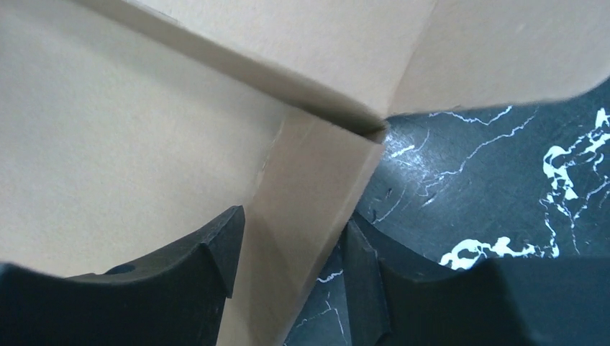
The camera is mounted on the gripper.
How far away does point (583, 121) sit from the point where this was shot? I'd estimate 0.17 m.
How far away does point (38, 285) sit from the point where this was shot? I'd estimate 0.04 m.
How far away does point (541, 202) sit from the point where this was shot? I'd estimate 0.17 m.
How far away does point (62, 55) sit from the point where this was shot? I'd estimate 0.18 m.
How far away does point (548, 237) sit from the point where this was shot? I'd estimate 0.17 m.
